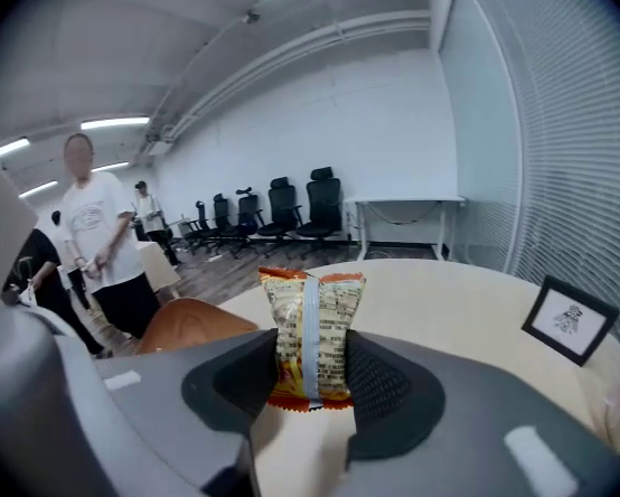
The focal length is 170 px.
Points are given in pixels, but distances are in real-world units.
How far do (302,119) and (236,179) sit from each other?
1.66 meters

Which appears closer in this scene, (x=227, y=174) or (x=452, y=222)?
(x=452, y=222)

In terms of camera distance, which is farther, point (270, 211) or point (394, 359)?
point (270, 211)

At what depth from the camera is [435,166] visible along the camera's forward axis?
57.67 inches

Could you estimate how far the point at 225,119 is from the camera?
2.58 meters

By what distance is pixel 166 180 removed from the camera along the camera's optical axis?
162.70 inches

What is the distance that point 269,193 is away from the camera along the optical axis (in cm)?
265.2

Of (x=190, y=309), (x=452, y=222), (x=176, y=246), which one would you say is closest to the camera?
(x=190, y=309)

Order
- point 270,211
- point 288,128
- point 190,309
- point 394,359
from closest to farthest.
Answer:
point 394,359, point 190,309, point 288,128, point 270,211

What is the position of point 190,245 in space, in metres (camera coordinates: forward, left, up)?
(3.818, 3.013, 0.071)

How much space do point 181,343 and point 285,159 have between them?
2.65m

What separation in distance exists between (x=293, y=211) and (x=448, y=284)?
7.508ft

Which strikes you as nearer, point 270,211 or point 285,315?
point 285,315

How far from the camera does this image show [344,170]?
2064 mm

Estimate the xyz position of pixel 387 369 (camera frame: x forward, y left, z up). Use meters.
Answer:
(0.060, -0.033, -0.053)

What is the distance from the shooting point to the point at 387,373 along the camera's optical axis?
60 mm

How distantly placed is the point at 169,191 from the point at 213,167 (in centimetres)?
252.5

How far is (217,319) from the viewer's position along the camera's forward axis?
0.892ft

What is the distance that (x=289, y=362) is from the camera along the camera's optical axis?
0.313 ft

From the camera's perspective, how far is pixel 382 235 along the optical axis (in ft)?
6.60

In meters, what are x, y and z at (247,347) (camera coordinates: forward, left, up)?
(0.079, 0.033, -0.052)

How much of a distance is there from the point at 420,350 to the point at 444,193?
83.61 inches

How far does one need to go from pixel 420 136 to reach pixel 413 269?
6.146ft
